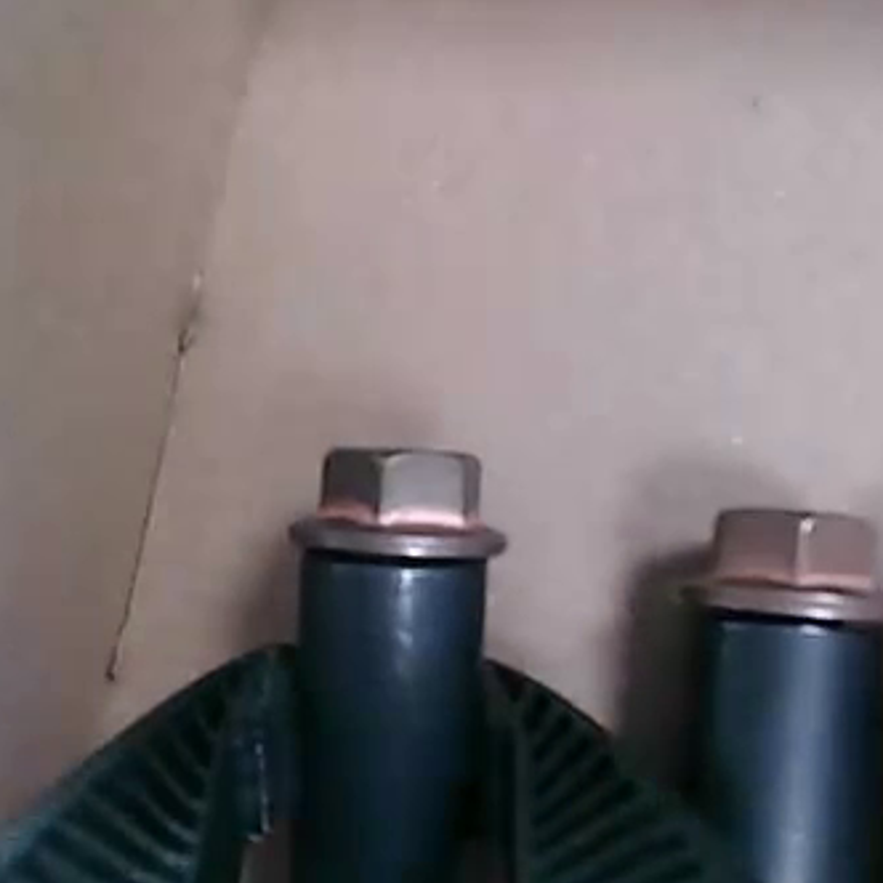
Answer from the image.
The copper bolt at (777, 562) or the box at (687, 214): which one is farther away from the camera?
the box
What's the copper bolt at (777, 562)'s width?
0.4 in
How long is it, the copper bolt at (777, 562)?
0.6 in
